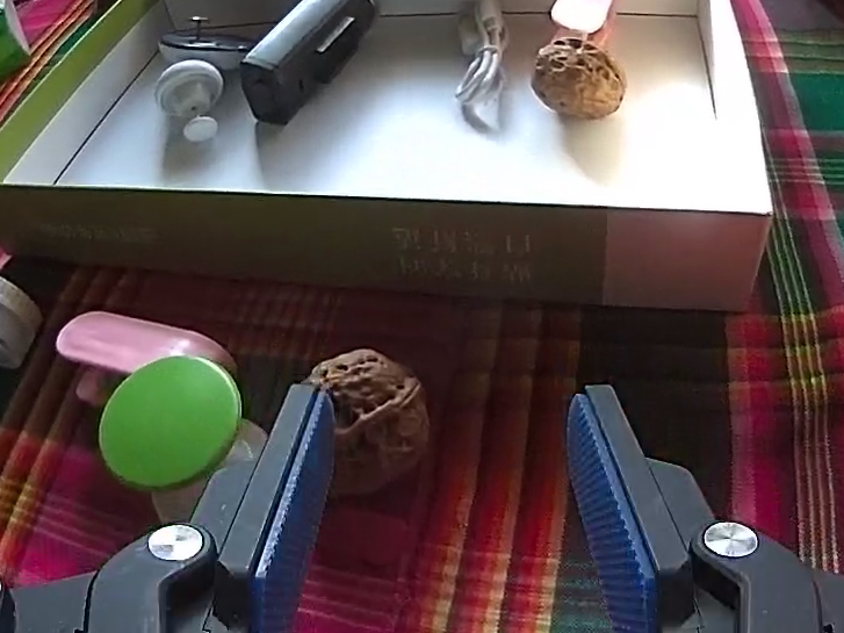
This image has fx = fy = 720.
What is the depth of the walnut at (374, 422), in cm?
15.1
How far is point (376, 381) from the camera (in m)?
0.144
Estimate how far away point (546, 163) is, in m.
0.218
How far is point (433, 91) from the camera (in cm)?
25.2
